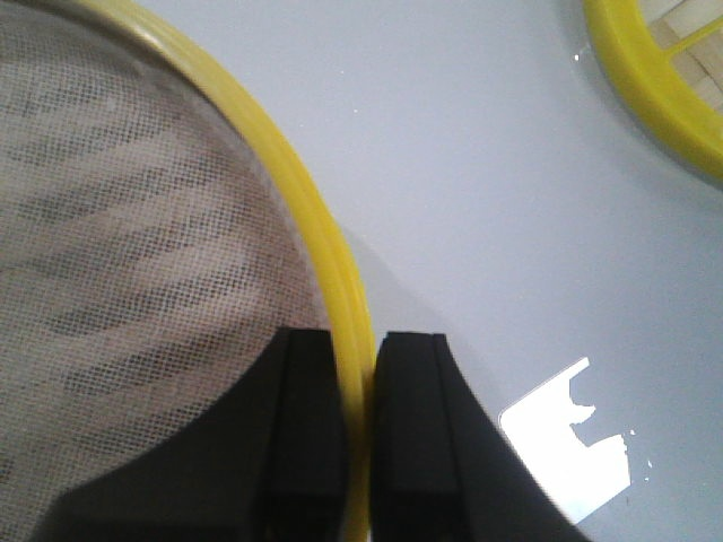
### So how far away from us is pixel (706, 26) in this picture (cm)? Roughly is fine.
25 centimetres.

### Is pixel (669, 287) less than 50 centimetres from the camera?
Yep.

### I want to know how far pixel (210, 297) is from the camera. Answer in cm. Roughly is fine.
15 centimetres.

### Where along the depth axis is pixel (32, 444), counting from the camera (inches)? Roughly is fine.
6 inches.

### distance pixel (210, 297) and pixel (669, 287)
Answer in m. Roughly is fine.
0.21 metres.

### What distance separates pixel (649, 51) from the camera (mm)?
249 millimetres.

